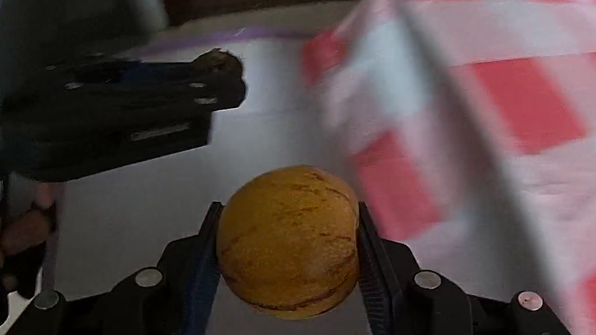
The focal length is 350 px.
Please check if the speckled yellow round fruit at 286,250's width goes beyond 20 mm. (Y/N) Y
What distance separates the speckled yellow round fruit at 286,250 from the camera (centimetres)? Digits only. 9.1
